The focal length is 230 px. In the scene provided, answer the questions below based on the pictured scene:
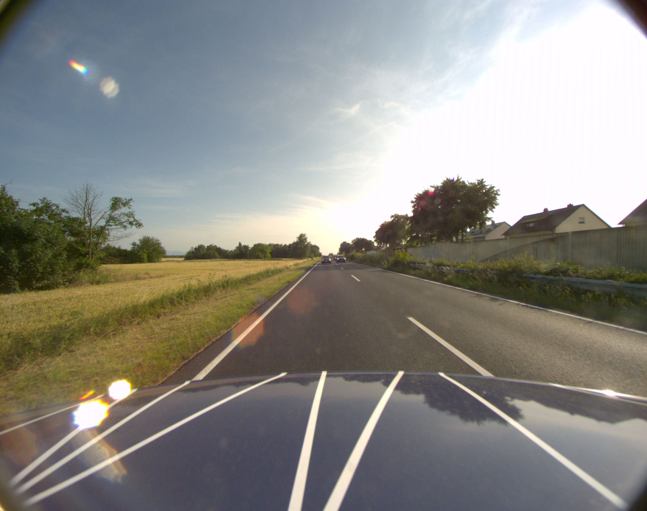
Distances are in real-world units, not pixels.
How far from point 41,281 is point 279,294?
18.1m

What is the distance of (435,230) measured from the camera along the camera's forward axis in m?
46.9

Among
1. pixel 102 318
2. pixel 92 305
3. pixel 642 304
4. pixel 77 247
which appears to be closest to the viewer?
pixel 642 304

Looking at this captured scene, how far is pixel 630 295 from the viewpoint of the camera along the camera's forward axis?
17.5 feet

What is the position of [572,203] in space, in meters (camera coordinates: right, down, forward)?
(45.65, -9.95, 41.87)

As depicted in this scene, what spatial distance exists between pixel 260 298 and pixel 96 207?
28.9m

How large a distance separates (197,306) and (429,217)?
1704 inches

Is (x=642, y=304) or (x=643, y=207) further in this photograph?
(x=643, y=207)

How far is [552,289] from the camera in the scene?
7.14 meters

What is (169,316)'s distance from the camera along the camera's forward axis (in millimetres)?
9437

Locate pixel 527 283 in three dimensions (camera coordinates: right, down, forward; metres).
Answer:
(7.03, 0.86, 7.87)

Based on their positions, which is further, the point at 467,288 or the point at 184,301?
the point at 184,301

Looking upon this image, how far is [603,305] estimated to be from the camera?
5.66 meters

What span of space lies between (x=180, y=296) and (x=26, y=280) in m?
13.3

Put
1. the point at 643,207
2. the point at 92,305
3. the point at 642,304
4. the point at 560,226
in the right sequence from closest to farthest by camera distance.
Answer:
the point at 642,304 → the point at 92,305 → the point at 643,207 → the point at 560,226

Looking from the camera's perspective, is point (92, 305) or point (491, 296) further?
point (92, 305)

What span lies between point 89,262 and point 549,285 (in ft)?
115

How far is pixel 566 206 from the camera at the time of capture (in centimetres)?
4242

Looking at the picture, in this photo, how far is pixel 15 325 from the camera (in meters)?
7.09

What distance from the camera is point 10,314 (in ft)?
28.2

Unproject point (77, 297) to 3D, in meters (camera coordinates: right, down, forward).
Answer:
(-12.95, 2.04, 11.91)

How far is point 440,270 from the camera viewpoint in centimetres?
1418

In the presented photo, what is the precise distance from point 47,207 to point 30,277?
1287 cm
